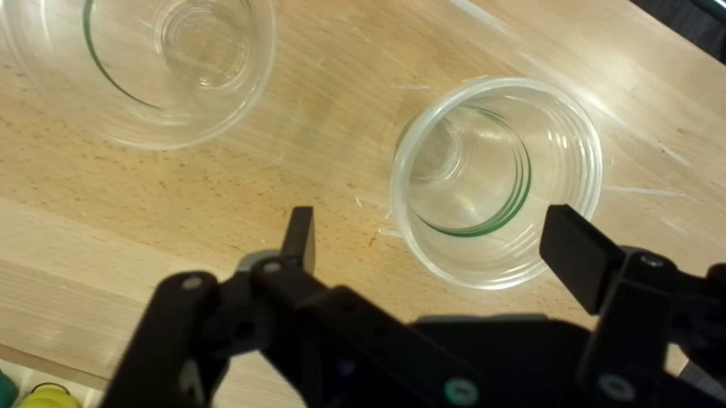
**How far apart, point to point, are pixel column 655, row 339 and pixel column 115, row 200?
[A] 29.3 cm [B] 54.9 cm [C] 103.0 cm**
[A] 29.3 cm

**what depth is pixel column 655, row 339 at
[A] 12.3 cm [B] 8.0 cm**
[B] 8.0 cm

**What's the range from the camera to pixel column 39, row 117?
[A] 56.0 cm [B] 37.6 cm [C] 83.4 cm [D] 25.3 cm**
[D] 25.3 cm

**What's the depth of pixel column 183, row 383 in this frame?
[A] 11.7 cm [B] 5.1 cm [C] 17.7 cm [D] 7.7 cm**
[D] 7.7 cm

**Tell me the distance from the camera to pixel column 354, row 55.
[A] 27.1 cm [B] 43.1 cm [C] 68.8 cm**
[A] 27.1 cm

**Guess how far pixel column 67, row 18 is from the lens.
[A] 24.1 cm [B] 44.1 cm**
[A] 24.1 cm

